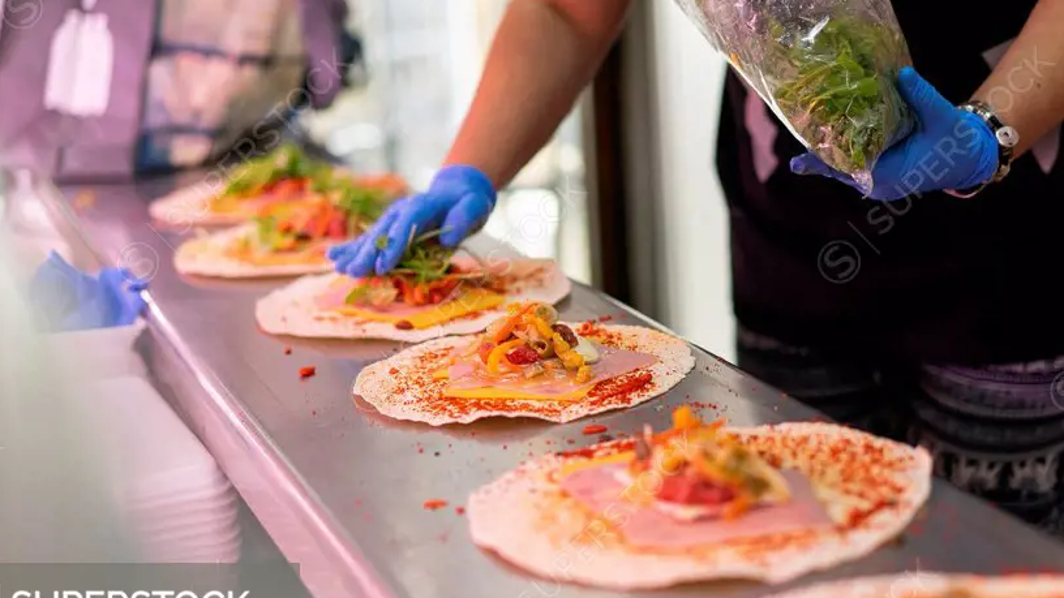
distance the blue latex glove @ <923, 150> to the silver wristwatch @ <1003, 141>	0.07 meters
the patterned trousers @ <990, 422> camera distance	1.88 meters
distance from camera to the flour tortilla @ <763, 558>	1.44 meters
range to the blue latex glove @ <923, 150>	1.66 meters
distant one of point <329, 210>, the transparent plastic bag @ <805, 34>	point <329, 210>
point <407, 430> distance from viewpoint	1.72 meters
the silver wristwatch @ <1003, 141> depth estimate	1.67 meters
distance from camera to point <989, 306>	1.88 meters
